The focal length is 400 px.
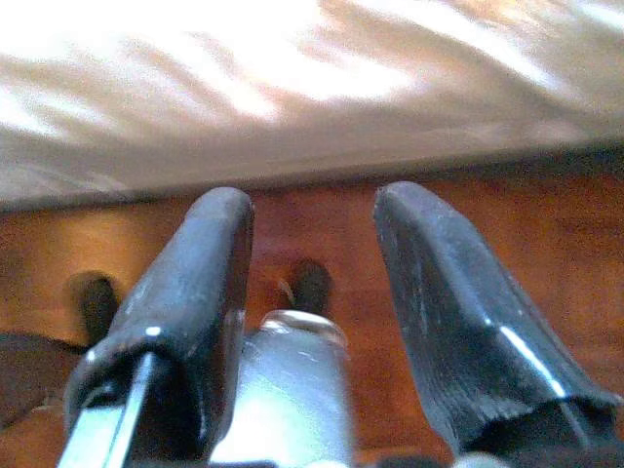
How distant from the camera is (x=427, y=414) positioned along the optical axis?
0.072m

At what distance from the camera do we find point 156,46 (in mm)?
237

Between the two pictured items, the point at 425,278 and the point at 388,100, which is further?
the point at 388,100

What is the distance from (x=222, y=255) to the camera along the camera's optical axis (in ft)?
0.216

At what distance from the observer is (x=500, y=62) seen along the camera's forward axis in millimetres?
249

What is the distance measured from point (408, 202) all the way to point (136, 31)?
0.227m

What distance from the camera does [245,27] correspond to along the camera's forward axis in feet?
0.768

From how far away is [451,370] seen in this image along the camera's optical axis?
6.3 cm

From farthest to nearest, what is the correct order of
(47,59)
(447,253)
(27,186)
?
(27,186) → (47,59) → (447,253)

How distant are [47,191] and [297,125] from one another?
237 mm

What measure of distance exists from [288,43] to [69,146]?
168 millimetres

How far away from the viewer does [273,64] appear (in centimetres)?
24.2

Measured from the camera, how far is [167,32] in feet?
0.770

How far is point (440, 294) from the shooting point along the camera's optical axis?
0.063 m

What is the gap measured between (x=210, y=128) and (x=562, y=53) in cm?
23.7

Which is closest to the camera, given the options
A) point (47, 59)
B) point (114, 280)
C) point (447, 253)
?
point (447, 253)

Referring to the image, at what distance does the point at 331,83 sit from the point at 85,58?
0.501 feet

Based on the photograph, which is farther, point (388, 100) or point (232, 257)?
point (388, 100)

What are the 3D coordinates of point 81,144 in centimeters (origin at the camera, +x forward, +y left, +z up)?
(26.9, 15.8, 6.0)

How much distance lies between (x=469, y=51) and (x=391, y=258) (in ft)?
0.686

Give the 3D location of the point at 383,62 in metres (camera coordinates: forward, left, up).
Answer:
(0.244, -0.047, 0.106)

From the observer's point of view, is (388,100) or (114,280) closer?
(388,100)

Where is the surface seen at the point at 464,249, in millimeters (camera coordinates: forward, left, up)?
(65, -26, -3)
